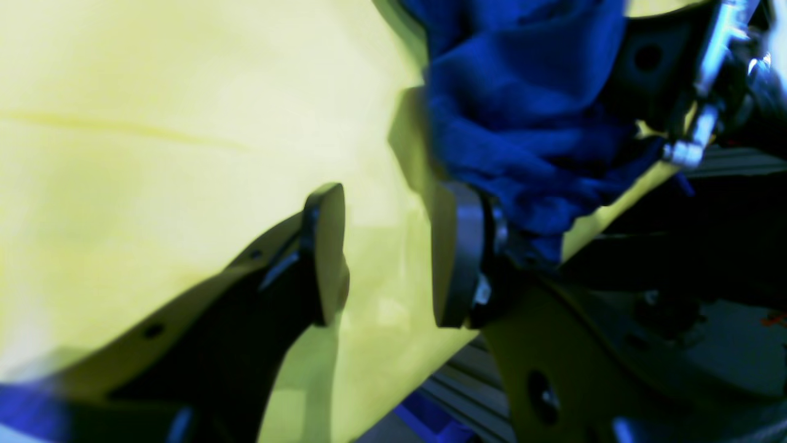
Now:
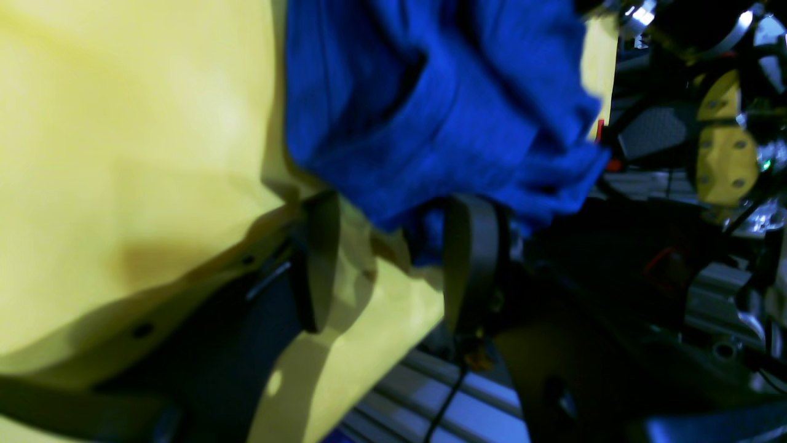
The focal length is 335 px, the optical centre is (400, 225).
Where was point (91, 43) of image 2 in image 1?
[285, 161]
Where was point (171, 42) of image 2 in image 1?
[315, 152]
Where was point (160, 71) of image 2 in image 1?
[312, 167]
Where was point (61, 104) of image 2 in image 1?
[275, 191]
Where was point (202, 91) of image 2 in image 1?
[331, 172]
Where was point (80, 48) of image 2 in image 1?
[281, 165]
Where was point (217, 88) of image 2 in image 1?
[338, 169]
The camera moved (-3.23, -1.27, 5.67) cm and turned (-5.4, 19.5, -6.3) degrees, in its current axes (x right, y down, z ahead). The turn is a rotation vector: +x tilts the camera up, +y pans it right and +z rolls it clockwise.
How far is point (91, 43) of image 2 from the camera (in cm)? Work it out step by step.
In image 1: (285, 161)
Lens distortion: small
With the camera's turn undone = (285, 161) rotated by (5.4, -19.5, 6.3) degrees = (141, 88)
Disparity in x = 141 - 91 = 50 px
Pixels from centre = 141 - 400 = -259 px
Depth = (focal length * move right - pixels from centre * move ahead) / disparity = (335 * (-3.23) - (-259) * 5.67) / 50 = (-1082.05 - (-1468.53)) / 50 = 386.48 / 50 = 7.7 cm
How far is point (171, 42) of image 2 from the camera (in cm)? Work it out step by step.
In image 1: (315, 152)
Lens distortion: small
With the camera's turn undone = (315, 152) rotated by (5.4, -19.5, 6.3) degrees = (184, 85)
Disparity in y = 85 - 42 = 43 px
Pixels from centre = 85 - 225 = -140 px
Depth = (focal length * move down - pixels from centre * move ahead) / disparity = (335 * (-1.27) - (-140) * 5.67) / 43 = (-425.45 - (-793.8)) / 43 = 368.35 / 43 = 8.6 cm
